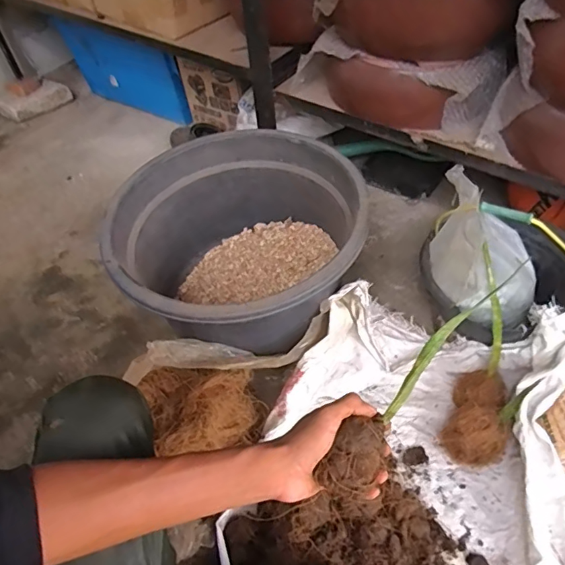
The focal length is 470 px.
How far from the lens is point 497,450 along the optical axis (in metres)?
0.754

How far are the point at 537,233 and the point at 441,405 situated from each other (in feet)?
1.249

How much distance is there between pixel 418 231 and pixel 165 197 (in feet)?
1.999

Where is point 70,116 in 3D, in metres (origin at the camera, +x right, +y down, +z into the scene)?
(-0.758, -0.597, 1.682)

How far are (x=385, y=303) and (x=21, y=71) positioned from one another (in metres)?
1.639

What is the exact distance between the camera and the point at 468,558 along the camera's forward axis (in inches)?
28.51

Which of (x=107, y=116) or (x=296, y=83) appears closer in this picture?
(x=296, y=83)

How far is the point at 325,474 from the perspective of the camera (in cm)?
44.4

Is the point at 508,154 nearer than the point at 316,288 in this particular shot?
No

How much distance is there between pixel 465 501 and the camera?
2.555 feet

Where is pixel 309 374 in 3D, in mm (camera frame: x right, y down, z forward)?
(49, 171, 867)

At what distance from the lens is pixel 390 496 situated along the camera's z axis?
752mm

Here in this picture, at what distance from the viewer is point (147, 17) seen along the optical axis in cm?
118.8

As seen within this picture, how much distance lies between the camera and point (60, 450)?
0.440m

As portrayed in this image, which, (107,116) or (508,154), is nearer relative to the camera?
(508,154)

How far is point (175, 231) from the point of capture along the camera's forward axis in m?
1.089

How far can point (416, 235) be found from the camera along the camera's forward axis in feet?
3.795

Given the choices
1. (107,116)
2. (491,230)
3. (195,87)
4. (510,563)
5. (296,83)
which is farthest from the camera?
(107,116)

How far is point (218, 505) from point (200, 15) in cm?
112.8

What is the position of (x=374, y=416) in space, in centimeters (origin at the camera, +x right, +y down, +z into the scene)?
(9.1, 13.3, 46.7)

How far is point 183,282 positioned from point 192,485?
0.745m

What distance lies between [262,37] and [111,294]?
0.671 meters

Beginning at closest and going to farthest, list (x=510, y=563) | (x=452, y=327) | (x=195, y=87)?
1. (x=452, y=327)
2. (x=510, y=563)
3. (x=195, y=87)
